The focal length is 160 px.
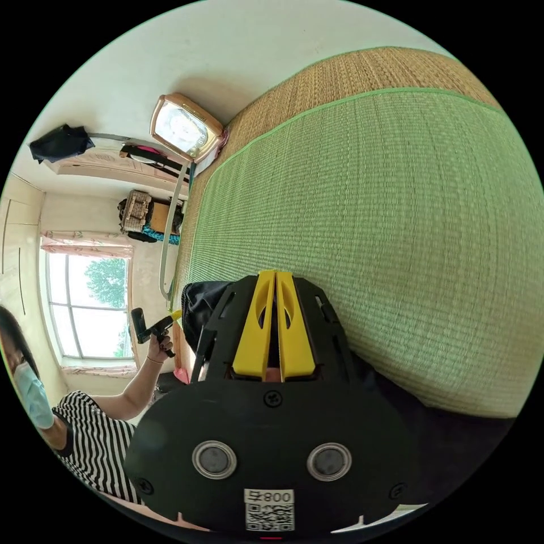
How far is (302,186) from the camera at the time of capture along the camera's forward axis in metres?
0.214

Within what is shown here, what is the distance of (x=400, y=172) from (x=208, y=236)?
1.584 feet

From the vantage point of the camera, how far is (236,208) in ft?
1.133

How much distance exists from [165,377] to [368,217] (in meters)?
3.732

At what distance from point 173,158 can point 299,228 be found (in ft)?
3.367

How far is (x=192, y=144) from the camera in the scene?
1.749ft

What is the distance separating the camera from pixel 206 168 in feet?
1.855

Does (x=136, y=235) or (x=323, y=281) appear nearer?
(x=323, y=281)

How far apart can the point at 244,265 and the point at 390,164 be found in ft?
0.938

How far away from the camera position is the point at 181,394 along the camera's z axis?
0.042 meters

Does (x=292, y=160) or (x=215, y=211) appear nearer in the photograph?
(x=292, y=160)

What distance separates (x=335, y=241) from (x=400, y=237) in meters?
0.074

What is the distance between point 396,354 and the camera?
4.74 inches

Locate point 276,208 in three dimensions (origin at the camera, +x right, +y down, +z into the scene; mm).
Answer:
(5, -111, 250)

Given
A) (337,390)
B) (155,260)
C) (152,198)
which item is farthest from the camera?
(155,260)

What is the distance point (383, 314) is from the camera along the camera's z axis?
5.35 inches

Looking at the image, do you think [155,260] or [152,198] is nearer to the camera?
[152,198]

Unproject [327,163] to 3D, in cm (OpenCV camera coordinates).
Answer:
(7.5, -15.8, 18.4)

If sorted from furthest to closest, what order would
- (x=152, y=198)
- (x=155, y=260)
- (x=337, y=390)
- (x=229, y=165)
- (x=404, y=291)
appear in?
(x=155, y=260), (x=152, y=198), (x=229, y=165), (x=404, y=291), (x=337, y=390)

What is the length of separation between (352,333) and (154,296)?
2.993 meters

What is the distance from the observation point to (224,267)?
0.368m

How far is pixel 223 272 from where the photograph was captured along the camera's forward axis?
1.209 feet

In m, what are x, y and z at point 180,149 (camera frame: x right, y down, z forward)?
(-0.471, -0.634, 0.566)
